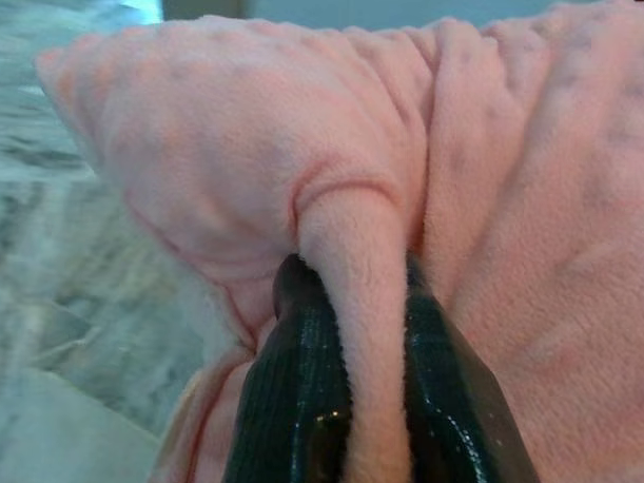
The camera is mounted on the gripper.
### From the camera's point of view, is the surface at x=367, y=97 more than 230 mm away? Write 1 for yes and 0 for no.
0

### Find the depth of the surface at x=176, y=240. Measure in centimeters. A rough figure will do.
11 cm

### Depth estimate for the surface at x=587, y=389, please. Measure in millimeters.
70 mm

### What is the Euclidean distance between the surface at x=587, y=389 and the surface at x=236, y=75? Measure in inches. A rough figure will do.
3 in

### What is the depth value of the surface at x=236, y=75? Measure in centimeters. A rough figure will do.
9 cm

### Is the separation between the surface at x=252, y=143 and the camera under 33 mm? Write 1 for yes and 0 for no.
0

